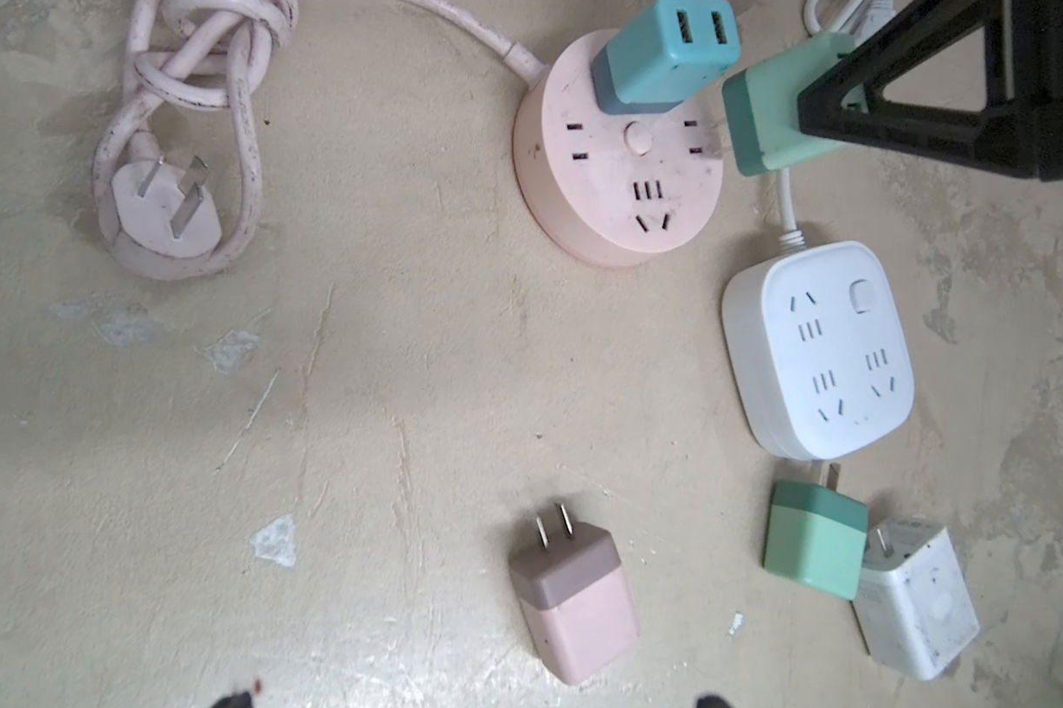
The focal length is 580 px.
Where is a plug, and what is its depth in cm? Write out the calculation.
Location: (676, 48)
Endpoints: (637, 15), (692, 95)
Span in the image = sqrt((692 - 637)**2 + (95 - 15)**2) = 97 px
Physical span ~ 3.9 cm
Distance from the camera = focal length * physical span / span in the image = 580 * 3.9 / 97 = 23.3 cm
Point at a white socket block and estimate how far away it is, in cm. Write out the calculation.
Location: (913, 606)
Endpoints: (857, 617), (964, 582)
Span in the image = sqrt((964 - 857)**2 + (617 - 582)**2) = 113 px
Physical span ~ 5.7 cm
Distance from the camera = focal length * physical span / span in the image = 580 * 5.7 / 113 = 29.3 cm
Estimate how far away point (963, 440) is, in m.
0.37
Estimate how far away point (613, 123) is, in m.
0.26
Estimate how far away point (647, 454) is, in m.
0.28
